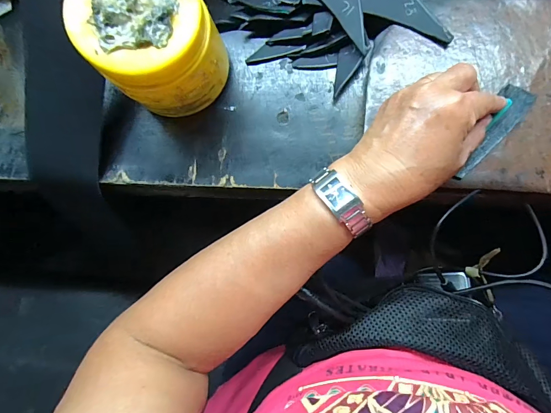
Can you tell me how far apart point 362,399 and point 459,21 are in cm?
31.3

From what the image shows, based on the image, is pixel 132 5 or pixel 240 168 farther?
pixel 240 168

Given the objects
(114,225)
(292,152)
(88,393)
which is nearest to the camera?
(88,393)

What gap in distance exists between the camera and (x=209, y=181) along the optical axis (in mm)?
318

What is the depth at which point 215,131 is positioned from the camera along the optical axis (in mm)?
325

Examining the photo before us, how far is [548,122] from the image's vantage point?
26.9 cm

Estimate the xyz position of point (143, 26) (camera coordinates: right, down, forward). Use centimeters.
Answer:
(-8.8, -12.2, 23.3)

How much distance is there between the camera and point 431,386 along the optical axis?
24.8cm

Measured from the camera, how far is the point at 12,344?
0.567 metres

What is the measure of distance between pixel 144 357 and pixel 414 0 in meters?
0.355

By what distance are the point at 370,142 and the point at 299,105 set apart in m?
0.100

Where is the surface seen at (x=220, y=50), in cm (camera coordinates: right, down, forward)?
(-4.7, -13.5, 29.3)

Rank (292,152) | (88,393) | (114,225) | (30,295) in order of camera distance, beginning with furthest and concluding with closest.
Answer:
(30,295)
(114,225)
(292,152)
(88,393)

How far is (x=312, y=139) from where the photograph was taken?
12.37 inches

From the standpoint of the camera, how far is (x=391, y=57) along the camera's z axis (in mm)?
292

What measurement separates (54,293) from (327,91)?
51.2 centimetres

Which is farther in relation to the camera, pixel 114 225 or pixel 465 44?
pixel 114 225

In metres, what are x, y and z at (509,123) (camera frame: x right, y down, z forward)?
(0.197, -0.070, 0.270)

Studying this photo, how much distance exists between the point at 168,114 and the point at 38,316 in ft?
1.465

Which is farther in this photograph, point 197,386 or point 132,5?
point 197,386

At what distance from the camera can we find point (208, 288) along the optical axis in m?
0.246

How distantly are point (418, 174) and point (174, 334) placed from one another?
0.647 feet

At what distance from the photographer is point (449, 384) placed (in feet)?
0.812
